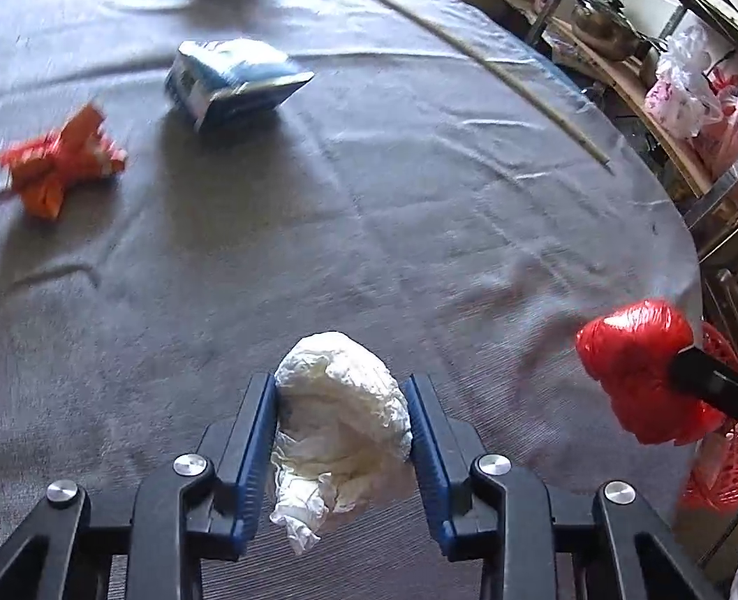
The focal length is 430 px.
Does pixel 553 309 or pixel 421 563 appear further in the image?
pixel 553 309

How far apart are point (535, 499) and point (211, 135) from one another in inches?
10.21

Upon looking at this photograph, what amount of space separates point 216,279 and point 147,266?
0.04 meters

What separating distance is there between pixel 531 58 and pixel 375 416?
582 mm

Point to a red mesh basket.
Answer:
(720, 465)

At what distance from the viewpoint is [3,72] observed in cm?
21.8

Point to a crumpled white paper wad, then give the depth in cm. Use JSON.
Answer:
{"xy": [340, 417], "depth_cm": 10.7}

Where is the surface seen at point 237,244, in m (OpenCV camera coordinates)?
(-0.067, -0.028, 0.211)

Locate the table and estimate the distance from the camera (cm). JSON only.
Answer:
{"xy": [406, 188], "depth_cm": 27.1}

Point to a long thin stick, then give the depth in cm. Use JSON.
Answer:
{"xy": [447, 36], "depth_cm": 43.4}

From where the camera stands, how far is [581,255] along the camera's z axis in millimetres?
298

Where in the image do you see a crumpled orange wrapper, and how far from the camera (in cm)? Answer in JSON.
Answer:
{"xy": [59, 165], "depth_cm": 17.6}

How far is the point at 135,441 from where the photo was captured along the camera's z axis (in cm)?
15.0

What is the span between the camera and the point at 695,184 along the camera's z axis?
559 mm

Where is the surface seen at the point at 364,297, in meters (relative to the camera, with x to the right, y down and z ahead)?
(-0.002, -0.001, 0.220)

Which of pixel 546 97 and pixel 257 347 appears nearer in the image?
pixel 257 347

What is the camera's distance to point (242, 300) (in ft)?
0.65

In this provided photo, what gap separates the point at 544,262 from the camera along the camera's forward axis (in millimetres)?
278

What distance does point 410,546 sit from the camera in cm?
16.4

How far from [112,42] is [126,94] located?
0.299 ft

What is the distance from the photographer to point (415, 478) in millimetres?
108

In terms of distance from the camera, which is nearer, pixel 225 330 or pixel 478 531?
pixel 478 531
